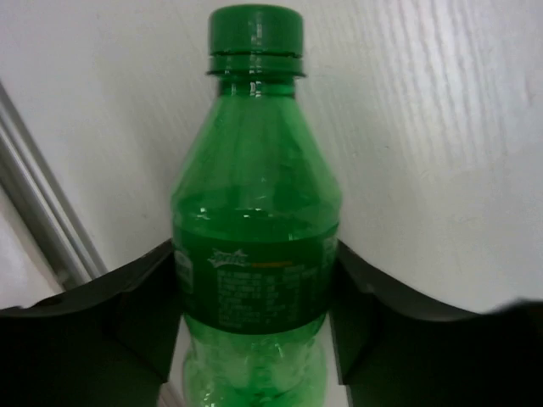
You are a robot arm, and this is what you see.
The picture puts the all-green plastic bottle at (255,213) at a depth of 10 cm.
